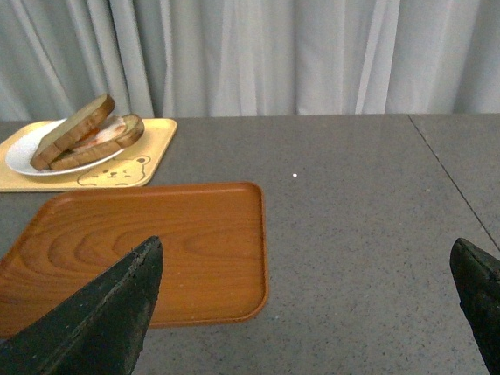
Need to know: does aligning with the brown tray seen at (209, 225) require a leftward move of the jaws?
Yes
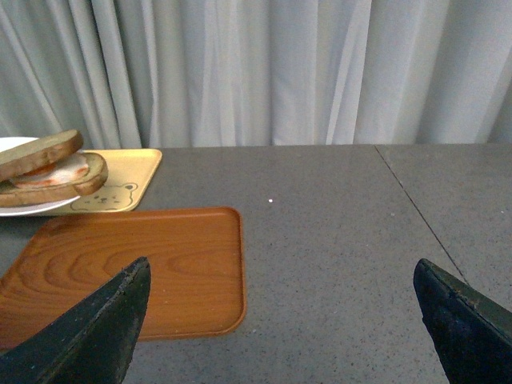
Need to know: does aligning with the brown tray seen at (193, 247) require a leftward move of the jaws?
Yes
